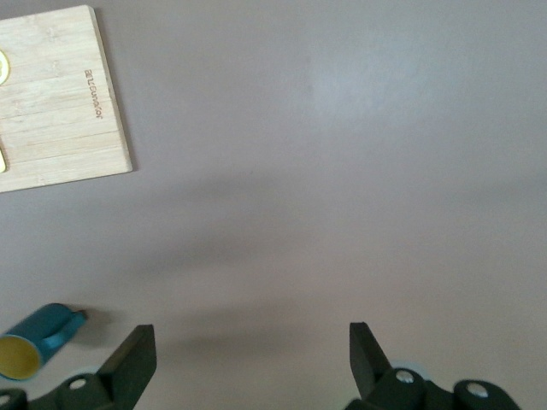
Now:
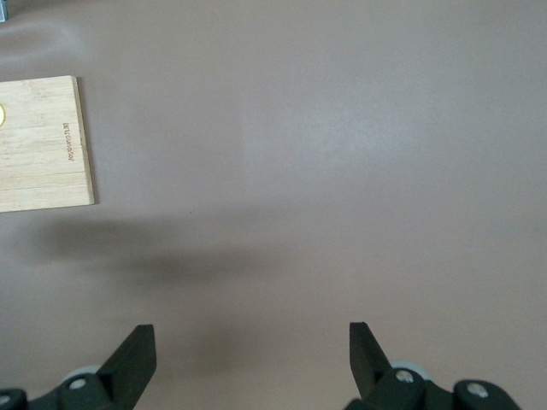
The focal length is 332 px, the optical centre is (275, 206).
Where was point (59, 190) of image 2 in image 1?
[89, 156]
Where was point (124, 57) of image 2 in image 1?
out of view
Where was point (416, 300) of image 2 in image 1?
[527, 258]
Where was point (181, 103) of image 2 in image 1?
[232, 33]
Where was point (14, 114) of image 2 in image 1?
[20, 63]
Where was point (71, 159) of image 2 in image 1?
[99, 116]
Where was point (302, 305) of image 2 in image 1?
[390, 273]
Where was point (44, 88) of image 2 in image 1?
[54, 25]
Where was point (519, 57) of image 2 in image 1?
out of view
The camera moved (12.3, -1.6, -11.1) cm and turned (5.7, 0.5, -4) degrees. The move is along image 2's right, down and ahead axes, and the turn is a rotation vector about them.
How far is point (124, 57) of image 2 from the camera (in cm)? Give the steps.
Match in image 1: out of view, so can't triangulate
Depth ~ 60.1 cm
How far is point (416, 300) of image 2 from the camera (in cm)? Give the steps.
Match in image 1: (527, 258)
Lens distortion: small
With the camera's turn undone = (527, 258) rotated by (-5.7, -0.5, 4) degrees = (523, 310)
Disparity in x = 523 - 416 = 107 px
Pixels from centre = 523 - 275 = 248 px
Depth = (focal length * move right - pixels from centre * move ahead) / disparity = (332 * 12.3 - 248 * (-11.1)) / 107 = (4083.6 - (-2752.8)) / 107 = 6836.4 / 107 = 63.9 cm
